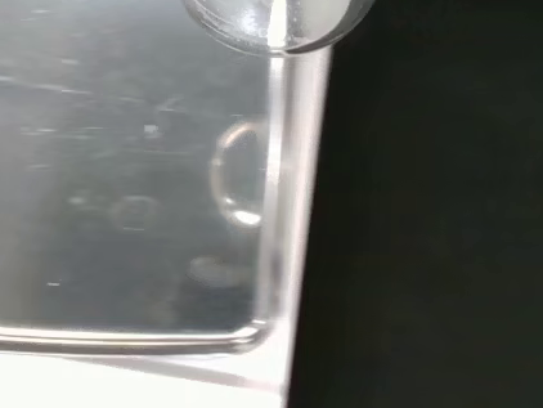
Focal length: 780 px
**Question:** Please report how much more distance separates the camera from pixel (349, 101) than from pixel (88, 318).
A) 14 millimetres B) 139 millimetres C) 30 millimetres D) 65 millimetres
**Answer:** D

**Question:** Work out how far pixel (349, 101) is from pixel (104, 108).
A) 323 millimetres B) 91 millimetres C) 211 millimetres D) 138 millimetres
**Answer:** B

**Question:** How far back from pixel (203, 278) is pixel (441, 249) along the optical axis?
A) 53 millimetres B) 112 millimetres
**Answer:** A

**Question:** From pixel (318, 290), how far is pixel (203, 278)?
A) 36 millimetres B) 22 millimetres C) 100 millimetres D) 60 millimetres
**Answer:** D

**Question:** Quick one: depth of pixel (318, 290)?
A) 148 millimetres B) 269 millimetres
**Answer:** B

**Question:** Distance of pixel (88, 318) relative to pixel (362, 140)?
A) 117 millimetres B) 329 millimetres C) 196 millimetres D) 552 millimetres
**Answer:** A

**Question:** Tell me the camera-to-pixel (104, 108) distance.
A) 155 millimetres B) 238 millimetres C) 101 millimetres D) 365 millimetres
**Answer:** B

